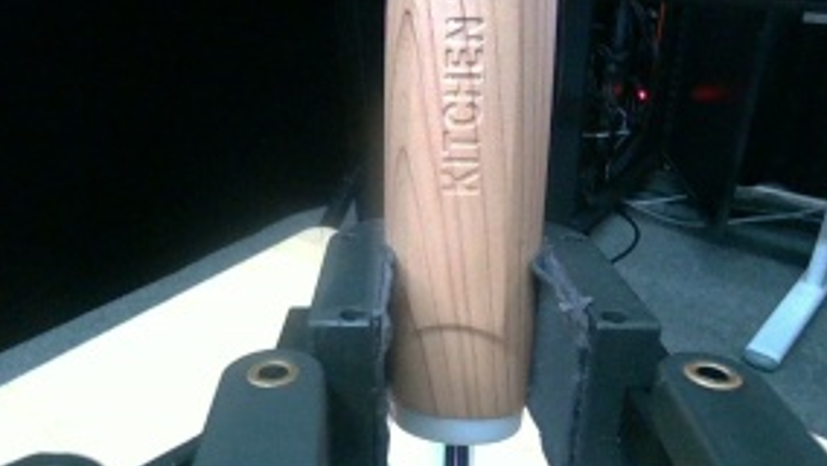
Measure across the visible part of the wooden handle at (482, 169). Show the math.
Real span ≈ 2.3 cm
Endpoints: (385, 167), (545, 171)
Span in pixels = sqrt((545 - 385)^2 + (171 - 167)^2) = 160 px
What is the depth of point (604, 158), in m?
1.775
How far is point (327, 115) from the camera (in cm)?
157.4
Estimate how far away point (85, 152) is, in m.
1.224
